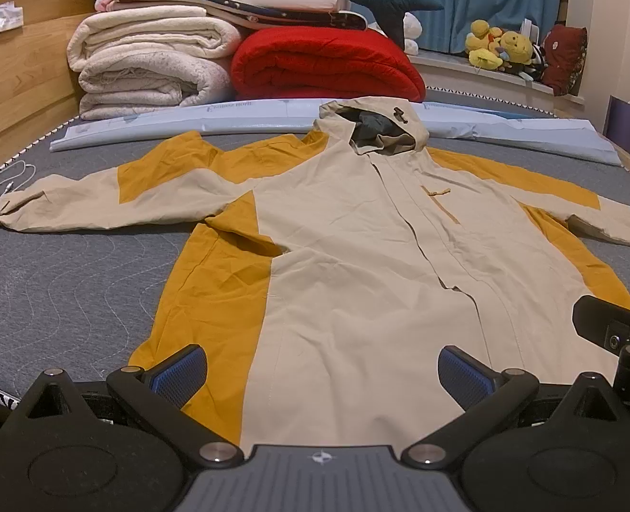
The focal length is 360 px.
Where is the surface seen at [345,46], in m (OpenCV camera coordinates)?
(0.079, -0.578, 0.854)

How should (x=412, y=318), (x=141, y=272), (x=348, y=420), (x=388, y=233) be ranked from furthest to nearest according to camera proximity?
(x=388, y=233) > (x=141, y=272) > (x=412, y=318) > (x=348, y=420)

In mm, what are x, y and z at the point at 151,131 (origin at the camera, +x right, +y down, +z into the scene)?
(-423, -322, 806)

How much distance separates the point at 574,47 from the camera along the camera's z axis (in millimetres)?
1095

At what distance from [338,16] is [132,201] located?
83.4 centimetres

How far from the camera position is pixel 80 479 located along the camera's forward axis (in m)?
0.043

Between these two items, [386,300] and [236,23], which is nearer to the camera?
[386,300]

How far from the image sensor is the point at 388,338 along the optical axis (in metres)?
0.294

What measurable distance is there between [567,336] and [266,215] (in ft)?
1.334

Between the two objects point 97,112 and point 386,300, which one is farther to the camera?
point 97,112

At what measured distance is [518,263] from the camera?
387 mm

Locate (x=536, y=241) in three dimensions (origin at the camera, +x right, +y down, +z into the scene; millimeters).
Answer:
(338, -23, 467)

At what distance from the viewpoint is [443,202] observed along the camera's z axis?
55.4 cm

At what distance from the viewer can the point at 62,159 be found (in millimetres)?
734

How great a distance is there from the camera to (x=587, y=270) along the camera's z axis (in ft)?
1.309

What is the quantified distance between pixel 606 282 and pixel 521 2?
2.206 metres

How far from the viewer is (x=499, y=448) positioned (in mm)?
54

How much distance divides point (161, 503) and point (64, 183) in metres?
0.697

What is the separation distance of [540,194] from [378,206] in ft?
1.193

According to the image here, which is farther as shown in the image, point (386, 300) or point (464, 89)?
point (464, 89)

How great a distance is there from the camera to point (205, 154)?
57.4cm

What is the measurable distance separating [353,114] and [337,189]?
0.358 metres

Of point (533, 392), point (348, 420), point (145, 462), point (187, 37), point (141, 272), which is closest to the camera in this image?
point (145, 462)
